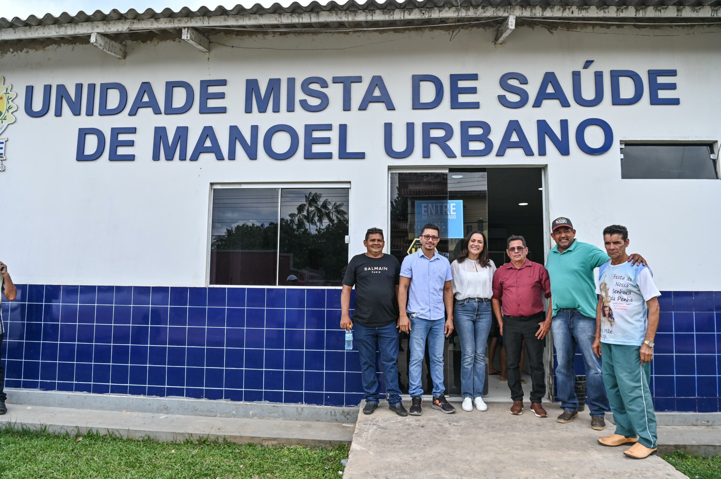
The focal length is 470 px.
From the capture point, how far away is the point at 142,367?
16.9ft

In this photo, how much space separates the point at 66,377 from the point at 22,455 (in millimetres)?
1288

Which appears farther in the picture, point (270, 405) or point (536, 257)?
point (536, 257)

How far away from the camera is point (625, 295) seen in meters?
3.53

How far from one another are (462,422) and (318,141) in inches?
125

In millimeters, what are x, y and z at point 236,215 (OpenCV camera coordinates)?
(-1394, -275, 5238)

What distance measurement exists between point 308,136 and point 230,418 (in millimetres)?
3128

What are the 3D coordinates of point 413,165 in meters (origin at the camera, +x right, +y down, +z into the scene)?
(0.56, -0.80, 5.02)

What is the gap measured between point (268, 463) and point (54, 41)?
17.8 ft

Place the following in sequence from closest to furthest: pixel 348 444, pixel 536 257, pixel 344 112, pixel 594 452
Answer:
pixel 594 452 → pixel 348 444 → pixel 344 112 → pixel 536 257

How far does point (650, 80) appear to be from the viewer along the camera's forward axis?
4.96m

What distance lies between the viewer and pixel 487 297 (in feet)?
14.8

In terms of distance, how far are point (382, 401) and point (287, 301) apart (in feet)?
4.67

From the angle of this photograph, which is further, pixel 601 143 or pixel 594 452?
pixel 601 143

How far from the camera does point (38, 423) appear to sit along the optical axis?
4672mm

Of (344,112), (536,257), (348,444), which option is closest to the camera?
(348,444)

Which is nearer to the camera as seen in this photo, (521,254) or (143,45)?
(521,254)

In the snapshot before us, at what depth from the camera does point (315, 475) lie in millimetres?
3766

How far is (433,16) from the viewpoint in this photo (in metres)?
4.64

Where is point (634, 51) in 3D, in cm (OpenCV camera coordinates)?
(294, -201, 500)

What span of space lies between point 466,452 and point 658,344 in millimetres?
2622

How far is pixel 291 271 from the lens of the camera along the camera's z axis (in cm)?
511

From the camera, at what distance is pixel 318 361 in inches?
195
